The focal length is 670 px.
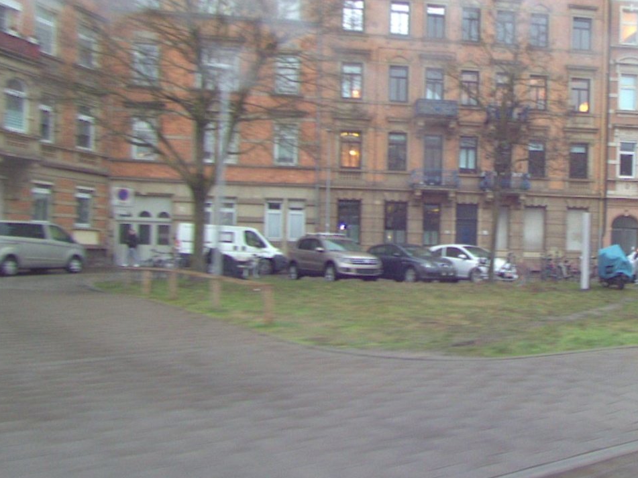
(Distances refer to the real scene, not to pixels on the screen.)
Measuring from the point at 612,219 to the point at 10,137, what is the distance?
97.0ft

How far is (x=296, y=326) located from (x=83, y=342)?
3.15 meters

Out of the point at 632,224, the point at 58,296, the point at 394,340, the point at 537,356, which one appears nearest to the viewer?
the point at 537,356

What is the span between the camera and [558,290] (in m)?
19.2

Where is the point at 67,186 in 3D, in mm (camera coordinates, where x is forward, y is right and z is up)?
(33081, -11470, 2342)

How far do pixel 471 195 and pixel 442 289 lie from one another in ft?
57.9

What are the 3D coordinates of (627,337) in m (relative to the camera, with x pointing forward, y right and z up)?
(10.14, 4.97, -1.53)

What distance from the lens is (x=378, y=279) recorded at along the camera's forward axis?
22908 mm

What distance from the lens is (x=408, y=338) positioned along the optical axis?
999cm

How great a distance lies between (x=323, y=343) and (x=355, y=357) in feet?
3.76

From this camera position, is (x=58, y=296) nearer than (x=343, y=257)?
Yes

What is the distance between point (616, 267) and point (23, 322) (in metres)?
16.7

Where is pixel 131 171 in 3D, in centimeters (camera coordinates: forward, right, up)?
(3534, -922, 326)

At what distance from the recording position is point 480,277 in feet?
67.9

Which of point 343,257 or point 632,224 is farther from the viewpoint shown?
point 632,224

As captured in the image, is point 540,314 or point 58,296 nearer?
point 540,314

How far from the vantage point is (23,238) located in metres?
26.1

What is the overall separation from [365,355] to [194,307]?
20.0 ft

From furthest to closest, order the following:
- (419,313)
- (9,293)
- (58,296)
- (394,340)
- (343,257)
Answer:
(343,257) > (9,293) > (58,296) > (419,313) > (394,340)

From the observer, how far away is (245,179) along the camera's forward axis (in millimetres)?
35374

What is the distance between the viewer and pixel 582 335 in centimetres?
1010

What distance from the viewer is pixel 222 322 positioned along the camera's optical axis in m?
11.2

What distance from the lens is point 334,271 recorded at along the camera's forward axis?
22222 millimetres
